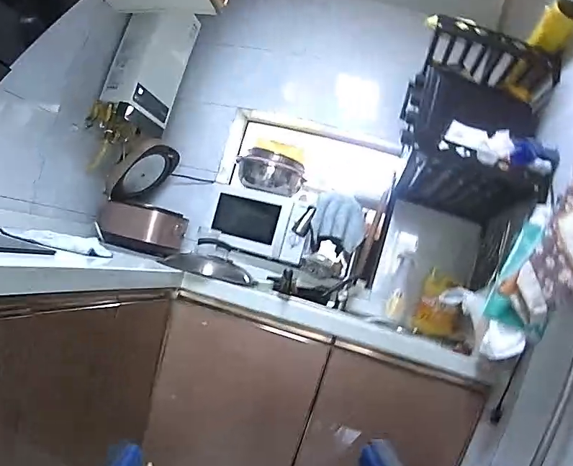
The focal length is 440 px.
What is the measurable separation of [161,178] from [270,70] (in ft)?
2.164

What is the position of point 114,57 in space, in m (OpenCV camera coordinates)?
(-0.611, -0.684, 1.476)

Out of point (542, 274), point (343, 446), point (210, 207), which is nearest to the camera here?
point (542, 274)

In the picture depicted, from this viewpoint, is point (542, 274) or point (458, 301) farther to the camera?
point (458, 301)

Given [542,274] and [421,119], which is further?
[421,119]

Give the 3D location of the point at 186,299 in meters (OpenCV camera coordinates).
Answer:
(-0.275, 0.180, 1.181)

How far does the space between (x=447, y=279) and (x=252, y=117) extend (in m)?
1.012

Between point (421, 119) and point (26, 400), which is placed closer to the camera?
point (26, 400)

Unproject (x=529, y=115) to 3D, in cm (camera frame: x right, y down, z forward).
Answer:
(74.3, -39.8, 119.4)

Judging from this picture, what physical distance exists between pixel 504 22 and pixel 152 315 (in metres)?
1.282

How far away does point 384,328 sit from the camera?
1.144m

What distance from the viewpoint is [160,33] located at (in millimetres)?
1493

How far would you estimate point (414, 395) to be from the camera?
107.3 cm

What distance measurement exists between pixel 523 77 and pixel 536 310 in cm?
80.9

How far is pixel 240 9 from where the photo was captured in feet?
6.214

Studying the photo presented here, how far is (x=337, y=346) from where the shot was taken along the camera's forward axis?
1114mm

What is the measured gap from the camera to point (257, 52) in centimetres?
185.9

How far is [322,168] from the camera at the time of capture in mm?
1840

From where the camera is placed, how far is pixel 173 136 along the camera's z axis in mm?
1837

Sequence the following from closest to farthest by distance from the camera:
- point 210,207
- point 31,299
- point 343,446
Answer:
point 31,299
point 343,446
point 210,207

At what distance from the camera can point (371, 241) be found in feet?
5.372

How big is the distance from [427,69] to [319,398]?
3.424ft

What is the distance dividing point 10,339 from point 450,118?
1.230 metres
